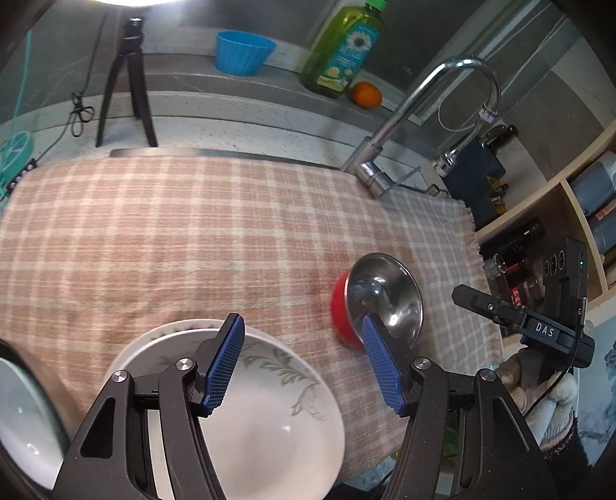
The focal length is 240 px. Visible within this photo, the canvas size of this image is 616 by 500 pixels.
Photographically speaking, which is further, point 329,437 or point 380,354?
point 329,437

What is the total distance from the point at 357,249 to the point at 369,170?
0.142 m

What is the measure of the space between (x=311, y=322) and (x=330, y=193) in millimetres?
194

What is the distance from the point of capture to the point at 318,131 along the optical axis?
1.467 ft

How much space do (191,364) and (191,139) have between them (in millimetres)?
365

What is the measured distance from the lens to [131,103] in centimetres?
26.1

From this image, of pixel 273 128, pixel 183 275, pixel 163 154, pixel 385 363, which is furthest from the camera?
pixel 273 128

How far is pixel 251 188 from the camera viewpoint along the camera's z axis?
11.21 inches

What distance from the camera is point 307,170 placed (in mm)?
347

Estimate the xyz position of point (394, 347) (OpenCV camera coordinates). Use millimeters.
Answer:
(37, 37, 85)

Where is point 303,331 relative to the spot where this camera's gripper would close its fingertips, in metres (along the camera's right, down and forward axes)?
(0.000, 0.044, 0.103)

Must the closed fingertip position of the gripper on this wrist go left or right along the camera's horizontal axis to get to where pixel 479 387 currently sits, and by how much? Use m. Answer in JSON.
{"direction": "right", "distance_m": 0.060}

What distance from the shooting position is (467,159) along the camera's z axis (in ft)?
1.667

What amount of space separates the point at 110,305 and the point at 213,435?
0.483ft

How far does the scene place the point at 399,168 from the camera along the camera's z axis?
0.555 metres

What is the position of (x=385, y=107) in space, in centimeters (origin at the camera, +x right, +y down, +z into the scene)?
(22.4, -40.8, 52.9)

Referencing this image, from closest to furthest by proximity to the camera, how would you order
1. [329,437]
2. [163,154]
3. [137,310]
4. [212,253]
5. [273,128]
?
[329,437] < [137,310] < [212,253] < [163,154] < [273,128]

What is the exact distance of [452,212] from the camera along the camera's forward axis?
1.677 feet

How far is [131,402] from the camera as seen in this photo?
0.165 ft

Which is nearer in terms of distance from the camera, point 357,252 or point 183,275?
point 183,275

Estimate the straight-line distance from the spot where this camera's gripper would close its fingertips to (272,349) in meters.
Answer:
0.051

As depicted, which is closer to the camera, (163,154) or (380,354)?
(380,354)

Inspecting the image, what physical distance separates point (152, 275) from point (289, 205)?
0.602 feet

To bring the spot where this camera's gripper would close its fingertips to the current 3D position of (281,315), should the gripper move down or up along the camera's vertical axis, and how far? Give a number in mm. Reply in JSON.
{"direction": "down", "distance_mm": 26}

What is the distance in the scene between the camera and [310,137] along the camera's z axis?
447mm

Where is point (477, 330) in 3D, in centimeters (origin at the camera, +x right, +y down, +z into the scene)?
(37.0, 16.2, 38.5)

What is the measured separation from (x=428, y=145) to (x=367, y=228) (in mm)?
430
